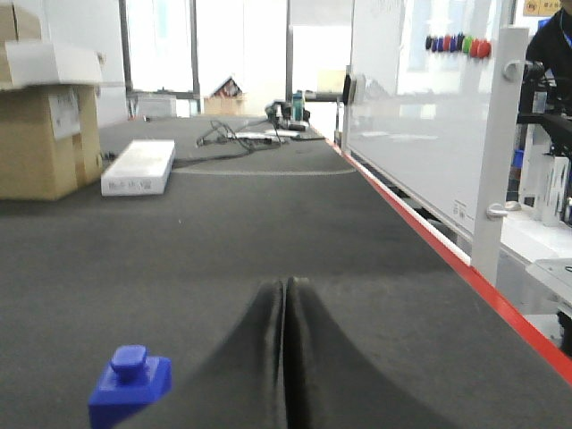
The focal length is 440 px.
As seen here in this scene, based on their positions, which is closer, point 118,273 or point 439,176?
point 118,273

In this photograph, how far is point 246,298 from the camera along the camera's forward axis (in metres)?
0.572

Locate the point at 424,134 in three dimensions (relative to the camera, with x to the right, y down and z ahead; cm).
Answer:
(29.6, -13.9, 94.2)

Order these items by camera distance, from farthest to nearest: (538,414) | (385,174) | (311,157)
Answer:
(311,157) > (385,174) > (538,414)

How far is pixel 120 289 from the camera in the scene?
0.592m

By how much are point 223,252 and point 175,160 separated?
873mm

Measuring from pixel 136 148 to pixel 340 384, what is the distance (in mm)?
1424

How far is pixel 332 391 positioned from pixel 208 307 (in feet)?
1.637

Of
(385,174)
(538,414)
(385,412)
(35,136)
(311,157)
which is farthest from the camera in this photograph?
(311,157)

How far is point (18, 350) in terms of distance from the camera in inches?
17.85

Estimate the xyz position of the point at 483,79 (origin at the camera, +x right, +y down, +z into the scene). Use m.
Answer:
(0.305, -0.185, 0.686)

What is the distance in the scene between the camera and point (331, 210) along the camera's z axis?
96.3 centimetres

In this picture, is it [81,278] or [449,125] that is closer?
[81,278]

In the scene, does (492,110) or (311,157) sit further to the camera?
(311,157)

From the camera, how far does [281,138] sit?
84.29 inches

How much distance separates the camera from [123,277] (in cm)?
62.5

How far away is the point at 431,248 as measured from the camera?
75.0 cm

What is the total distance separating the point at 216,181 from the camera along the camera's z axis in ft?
3.974

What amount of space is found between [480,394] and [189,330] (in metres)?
0.299

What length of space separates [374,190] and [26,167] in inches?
31.83

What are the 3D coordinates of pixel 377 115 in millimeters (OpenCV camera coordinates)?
(278, -254, 1339)

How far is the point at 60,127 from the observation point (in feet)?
3.260

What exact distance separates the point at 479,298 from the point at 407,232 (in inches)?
10.05
